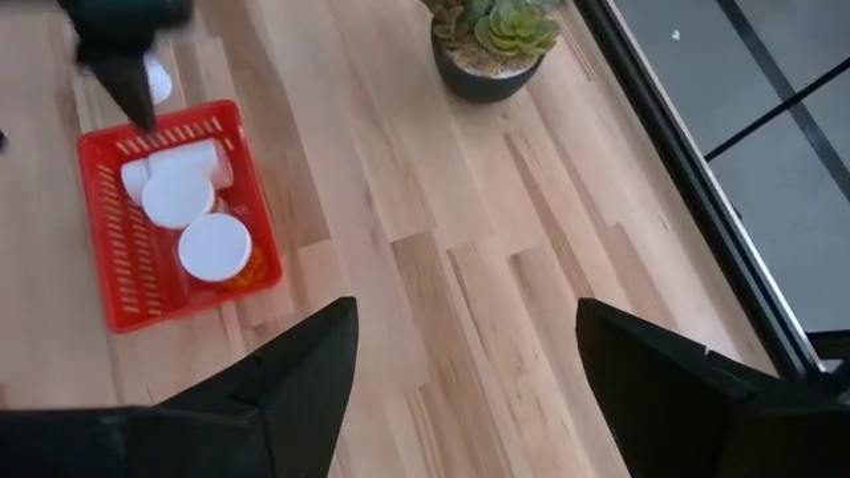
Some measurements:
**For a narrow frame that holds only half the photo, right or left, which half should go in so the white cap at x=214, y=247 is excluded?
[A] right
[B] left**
A

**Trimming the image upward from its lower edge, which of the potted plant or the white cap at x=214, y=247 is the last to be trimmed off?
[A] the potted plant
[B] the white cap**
A

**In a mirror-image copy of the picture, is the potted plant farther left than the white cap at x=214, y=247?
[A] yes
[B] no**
A

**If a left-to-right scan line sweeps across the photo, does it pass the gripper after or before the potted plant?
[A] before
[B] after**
A

